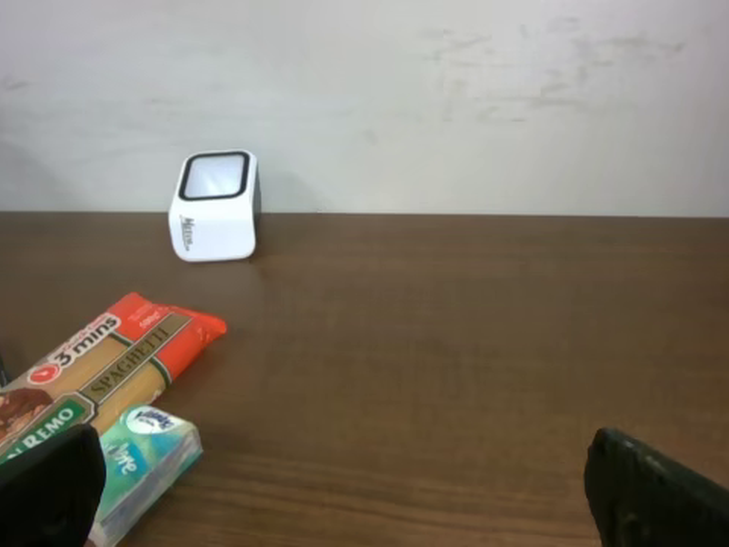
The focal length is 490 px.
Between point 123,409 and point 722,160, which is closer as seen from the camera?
point 123,409

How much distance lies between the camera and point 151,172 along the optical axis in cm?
64.7

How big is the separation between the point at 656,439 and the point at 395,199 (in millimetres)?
399

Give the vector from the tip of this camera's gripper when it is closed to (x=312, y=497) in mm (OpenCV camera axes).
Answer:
(-25, 93, 184)

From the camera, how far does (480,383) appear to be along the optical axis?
35.8cm

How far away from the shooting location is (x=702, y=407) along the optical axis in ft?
1.089

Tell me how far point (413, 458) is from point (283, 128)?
434 millimetres

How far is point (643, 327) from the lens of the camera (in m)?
0.411

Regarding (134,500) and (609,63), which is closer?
(134,500)

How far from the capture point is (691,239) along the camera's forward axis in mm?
543

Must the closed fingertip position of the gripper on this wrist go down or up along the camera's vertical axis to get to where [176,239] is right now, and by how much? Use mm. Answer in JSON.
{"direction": "up", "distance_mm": 71}

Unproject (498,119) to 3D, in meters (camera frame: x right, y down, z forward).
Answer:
(0.152, -0.175, 0.566)

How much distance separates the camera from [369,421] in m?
0.328

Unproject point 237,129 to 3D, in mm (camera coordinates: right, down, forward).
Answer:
(-158, -179, 605)

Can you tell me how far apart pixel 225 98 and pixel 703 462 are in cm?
56.9

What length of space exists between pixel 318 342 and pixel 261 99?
0.331 metres

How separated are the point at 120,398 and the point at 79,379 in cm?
3.0

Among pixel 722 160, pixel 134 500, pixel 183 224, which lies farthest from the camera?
pixel 722 160

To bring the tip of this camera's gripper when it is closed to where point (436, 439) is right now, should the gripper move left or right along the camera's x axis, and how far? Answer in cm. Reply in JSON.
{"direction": "right", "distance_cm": 5.0}

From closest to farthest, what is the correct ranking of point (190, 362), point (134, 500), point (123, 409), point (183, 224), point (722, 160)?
point (134, 500) → point (123, 409) → point (190, 362) → point (183, 224) → point (722, 160)

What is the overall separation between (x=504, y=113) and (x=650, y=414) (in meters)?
0.360

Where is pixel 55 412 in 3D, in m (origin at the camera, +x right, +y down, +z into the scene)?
(-0.187, 0.084, 0.288)

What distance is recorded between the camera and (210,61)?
1.863 ft

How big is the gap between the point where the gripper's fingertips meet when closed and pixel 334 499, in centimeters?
20.6

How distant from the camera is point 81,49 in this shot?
1.891ft

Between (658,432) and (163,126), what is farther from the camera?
(163,126)

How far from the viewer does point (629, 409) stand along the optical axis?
333 mm
